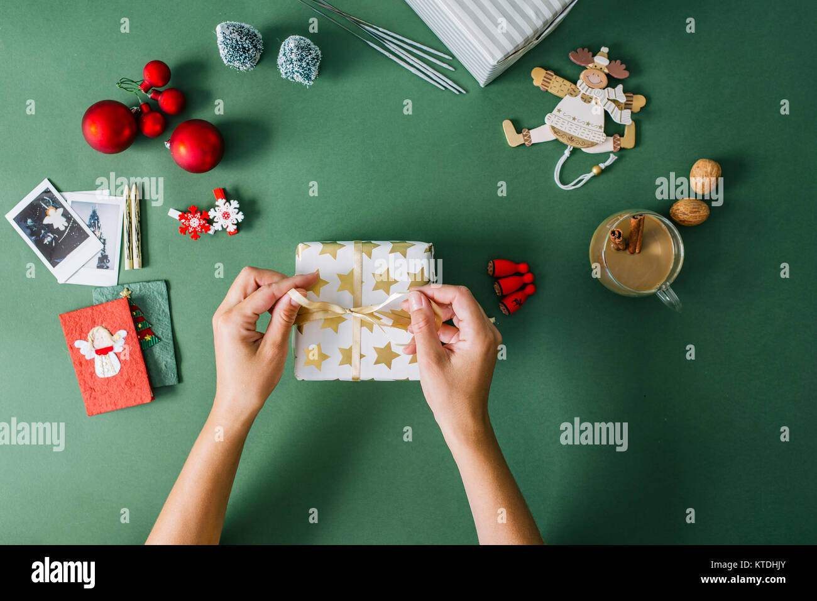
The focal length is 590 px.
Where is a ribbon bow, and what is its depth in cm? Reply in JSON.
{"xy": [357, 317], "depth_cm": 52.1}
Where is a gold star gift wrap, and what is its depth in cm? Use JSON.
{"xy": [353, 291], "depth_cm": 52.8}
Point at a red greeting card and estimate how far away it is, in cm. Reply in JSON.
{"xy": [106, 356], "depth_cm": 58.3}
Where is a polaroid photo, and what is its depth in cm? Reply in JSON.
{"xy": [54, 231], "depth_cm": 58.8}
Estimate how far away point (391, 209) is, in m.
0.593
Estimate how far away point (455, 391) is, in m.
0.507
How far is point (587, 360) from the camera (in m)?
0.591
